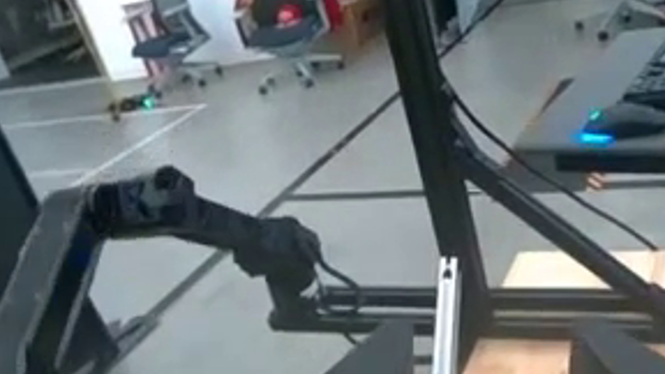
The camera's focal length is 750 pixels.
(1) Give me the range from the camera to the spot at pixel <169, 5>. Answer in feet.
Solution: 18.6 ft
(2) Compare the depth of the spot at pixel <617, 354> and the spot at pixel <51, 19>; which is closer to the camera?
Solution: the spot at pixel <617, 354>
(3) Given the spot at pixel <197, 61> and the spot at pixel <414, 271>, return the one closer to the camera.
Solution: the spot at pixel <414, 271>
(4) Find the distance between the spot at pixel <299, 98> and the camera. Answer in feet.
Solution: 16.7 ft
(5) Could you estimate how far the spot at pixel <105, 21> is from the camera (feet)?
Solution: 19.1 ft
(6) need distance the spot at pixel <617, 354> to the spot at pixel <197, 61>
Answer in feet.
Solution: 19.4 ft
